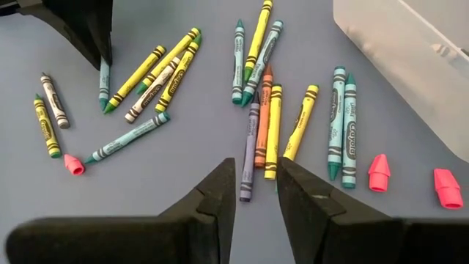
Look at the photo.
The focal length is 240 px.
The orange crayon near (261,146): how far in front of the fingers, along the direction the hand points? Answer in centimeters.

7.4 cm

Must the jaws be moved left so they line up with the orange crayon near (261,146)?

no

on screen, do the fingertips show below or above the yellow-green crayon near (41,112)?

below

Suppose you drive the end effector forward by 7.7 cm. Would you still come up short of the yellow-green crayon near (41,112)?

yes

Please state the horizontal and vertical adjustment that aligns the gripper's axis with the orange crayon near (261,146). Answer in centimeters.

1.0 cm right and 2.1 cm down

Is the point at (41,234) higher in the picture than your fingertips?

no

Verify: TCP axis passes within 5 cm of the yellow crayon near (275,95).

yes

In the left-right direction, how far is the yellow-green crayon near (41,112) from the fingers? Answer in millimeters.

217 mm left

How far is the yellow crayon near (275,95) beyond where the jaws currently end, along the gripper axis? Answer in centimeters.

10.0 cm

